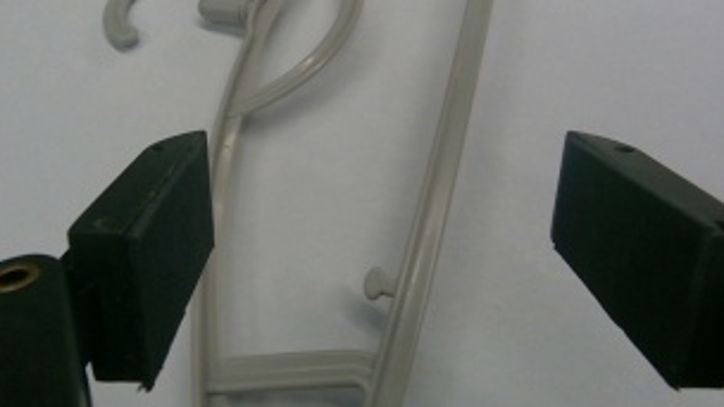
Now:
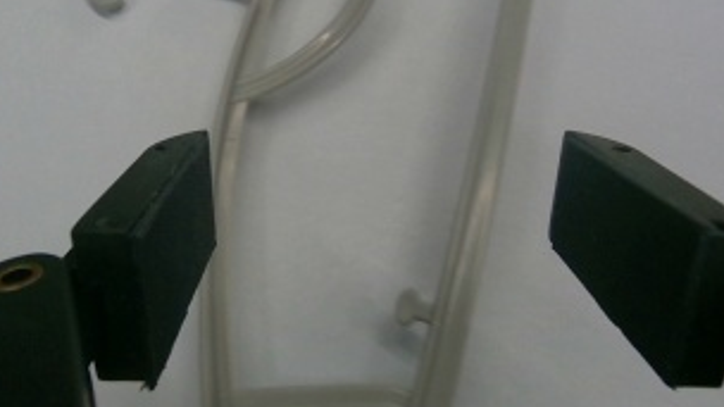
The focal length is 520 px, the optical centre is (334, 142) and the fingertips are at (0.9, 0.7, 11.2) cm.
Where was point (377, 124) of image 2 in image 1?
[355, 135]
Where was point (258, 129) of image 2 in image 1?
[250, 142]
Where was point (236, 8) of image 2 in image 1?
[236, 42]
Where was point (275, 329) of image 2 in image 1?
[259, 309]
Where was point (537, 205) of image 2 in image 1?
[497, 203]
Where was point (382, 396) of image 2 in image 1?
[350, 359]
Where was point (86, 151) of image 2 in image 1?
[99, 163]
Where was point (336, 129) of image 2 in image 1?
[319, 140]
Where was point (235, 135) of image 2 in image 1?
[230, 146]
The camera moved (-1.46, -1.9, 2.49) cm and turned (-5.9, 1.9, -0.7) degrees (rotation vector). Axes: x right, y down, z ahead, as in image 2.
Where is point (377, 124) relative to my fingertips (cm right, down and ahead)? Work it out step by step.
In image 1: (355, 135)
Lens distortion: small
Corrected for the turn = (355, 135) rotated by (5.9, -1.9, 0.7) degrees = (338, 81)
Shift in y = 81 − 124 = -43 px
Pixels from centre = 81 − 142 = -61 px
Depth = (focal length × move down − pixels from centre × move ahead) ÷ shift = (520 × (-1.9) − (-61) × 2.49) ÷ (-43) = (-988 − (-151.89)) ÷ (-43) = -836.11 ÷ (-43) = 19.4 cm
Right of the camera = (x − centre x) × depth ÷ focal length = (377 − 334) × 19.4 ÷ 520 = 1.6 cm
Down from the camera = (y − centre y) × depth ÷ focal length = (124 − 142) × 19.4 ÷ 520 = -0.7 cm
From the fingertips = (right, down, depth) − fingertips = (1.6, -0.7, 19.4) − (0.9, 0.7, 11.2) = (0.7, -1.4, 8.2) cm
Between the fingers? no
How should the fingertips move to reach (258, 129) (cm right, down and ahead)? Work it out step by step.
In image 1: (250, 142)
Lens distortion: small
Corrected for the turn = (250, 142) rotated by (5.9, -1.9, 0.7) degrees = (232, 87)
Shift in y = 87 − 129 = -42 px
Pixels from centre = 87 − 142 = -55 px
Depth = (focal length × move down − pixels from centre × move ahead) ÷ shift = (520 × (-1.9) − (-55) × 2.49) ÷ (-42) = (-988 − (-136.95)) ÷ (-42) = -851.05 ÷ (-42) = 20.3 cm
Right of the camera = (x − centre x) × depth ÷ focal length = (258 − 334) × 20.3 ÷ 520 = -3.0 cm
Down from the camera = (y − centre y) × depth ÷ focal length = (129 − 142) × 20.3 ÷ 520 = -0.5 cm
From the fingertips = (right, down, depth) − fingertips = (-3.0, -0.5, 20.3) − (0.9, 0.7, 11.2) = (-3.9, -1.2, 9.1) cm
Between the fingers? no
